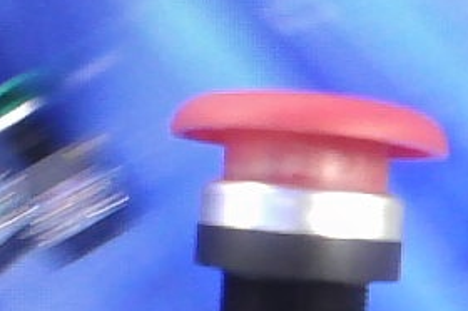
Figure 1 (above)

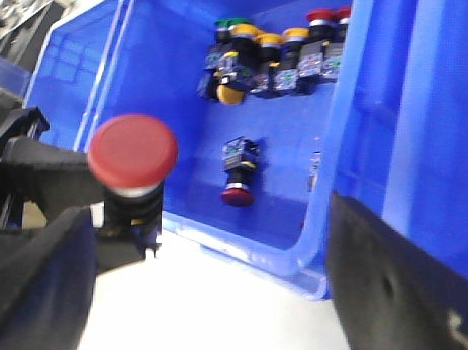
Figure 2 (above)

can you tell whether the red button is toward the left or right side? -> Left
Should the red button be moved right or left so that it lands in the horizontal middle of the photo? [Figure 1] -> Left
